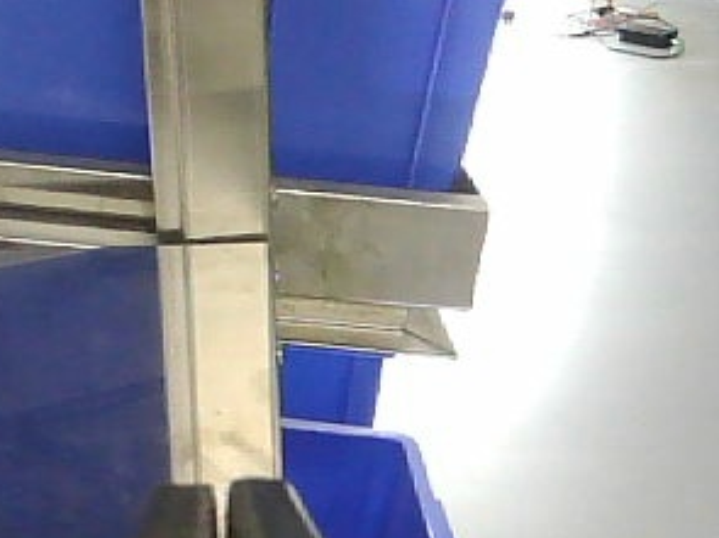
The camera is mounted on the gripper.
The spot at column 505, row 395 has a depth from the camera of 89.5 inches.
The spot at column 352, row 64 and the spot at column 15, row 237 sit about 8.7 inches from each other.
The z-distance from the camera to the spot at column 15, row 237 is 25.6 inches.
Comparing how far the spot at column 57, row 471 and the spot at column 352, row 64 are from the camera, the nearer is the spot at column 57, row 471.
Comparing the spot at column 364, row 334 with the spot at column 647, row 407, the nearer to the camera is the spot at column 364, row 334.
